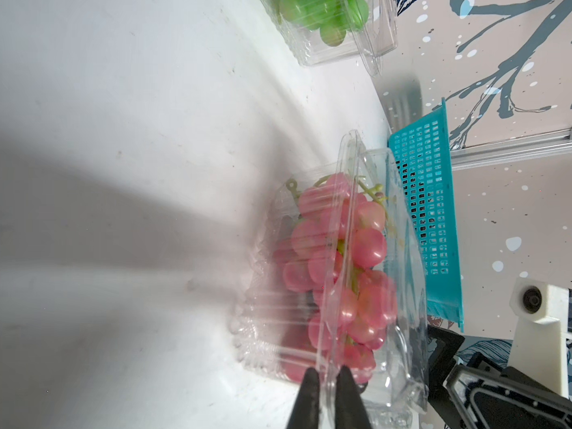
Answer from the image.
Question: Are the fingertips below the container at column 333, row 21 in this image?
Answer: yes

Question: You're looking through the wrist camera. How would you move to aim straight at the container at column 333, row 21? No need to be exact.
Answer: right by 1 centimeter, then up by 12 centimeters

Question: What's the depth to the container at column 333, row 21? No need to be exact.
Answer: 18 centimeters

